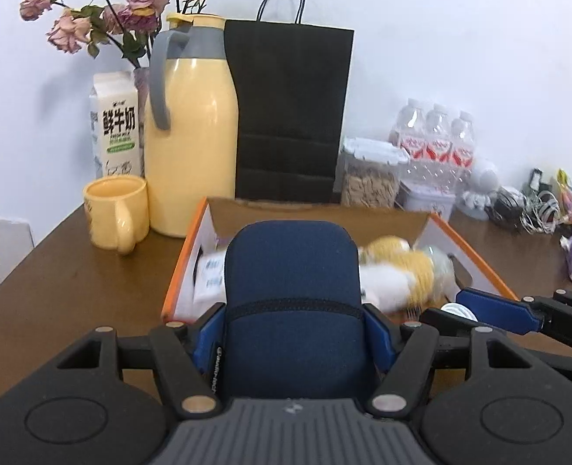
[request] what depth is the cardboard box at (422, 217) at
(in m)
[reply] 0.457 metres or so.
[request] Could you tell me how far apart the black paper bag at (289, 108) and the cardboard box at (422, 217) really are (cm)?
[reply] Best guess: 28.1 centimetres.
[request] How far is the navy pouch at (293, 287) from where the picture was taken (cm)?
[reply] 13.5 centimetres, roughly.
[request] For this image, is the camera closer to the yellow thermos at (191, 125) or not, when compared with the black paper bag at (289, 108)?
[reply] Yes
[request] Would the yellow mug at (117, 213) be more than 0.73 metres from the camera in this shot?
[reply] No
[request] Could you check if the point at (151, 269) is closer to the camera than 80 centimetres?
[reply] Yes
